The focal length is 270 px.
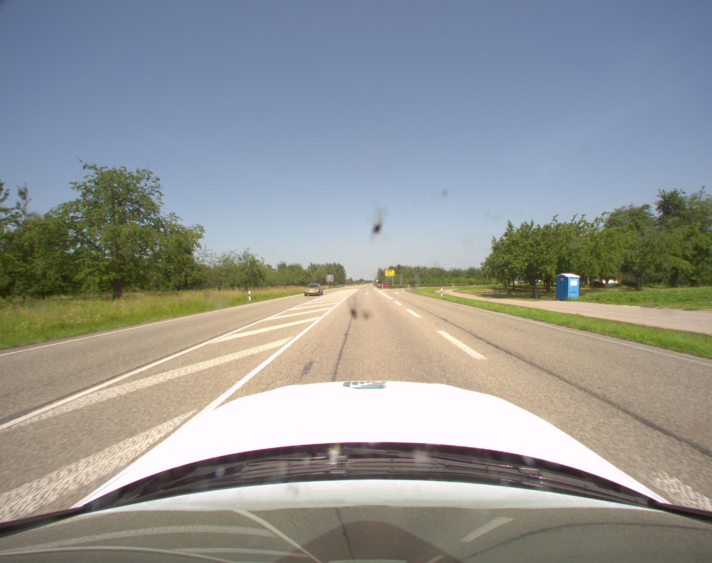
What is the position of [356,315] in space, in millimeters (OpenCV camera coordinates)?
(-190, 1590, 11996)

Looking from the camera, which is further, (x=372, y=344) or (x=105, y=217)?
(x=105, y=217)

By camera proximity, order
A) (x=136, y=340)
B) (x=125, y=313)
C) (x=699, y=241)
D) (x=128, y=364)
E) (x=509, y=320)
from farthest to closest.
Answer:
(x=699, y=241) > (x=125, y=313) > (x=509, y=320) > (x=136, y=340) > (x=128, y=364)

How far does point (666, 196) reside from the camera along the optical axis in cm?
4255

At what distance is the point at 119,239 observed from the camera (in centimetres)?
1776

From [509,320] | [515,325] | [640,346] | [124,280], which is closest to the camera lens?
[640,346]

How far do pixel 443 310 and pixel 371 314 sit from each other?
12.6 feet

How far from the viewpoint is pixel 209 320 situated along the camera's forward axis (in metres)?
11.3

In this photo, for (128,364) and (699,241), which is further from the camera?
(699,241)

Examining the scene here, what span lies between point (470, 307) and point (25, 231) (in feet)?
102

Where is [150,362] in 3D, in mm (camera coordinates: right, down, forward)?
(-4122, 1605, 5230)

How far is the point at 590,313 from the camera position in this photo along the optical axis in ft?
46.4

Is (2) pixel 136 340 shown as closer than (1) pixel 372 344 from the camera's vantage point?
No

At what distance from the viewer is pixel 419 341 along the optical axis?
668 centimetres

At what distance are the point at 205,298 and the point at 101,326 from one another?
1049 cm

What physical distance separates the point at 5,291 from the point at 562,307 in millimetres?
40764

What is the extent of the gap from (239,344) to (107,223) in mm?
21454

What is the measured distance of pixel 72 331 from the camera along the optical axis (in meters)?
8.58

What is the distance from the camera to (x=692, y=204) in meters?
36.8

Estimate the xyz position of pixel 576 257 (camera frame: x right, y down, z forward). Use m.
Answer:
(19.66, -2.02, 24.35)

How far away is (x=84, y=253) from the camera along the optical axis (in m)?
18.9

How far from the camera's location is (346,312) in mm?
13433

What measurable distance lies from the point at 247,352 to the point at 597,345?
7.79m
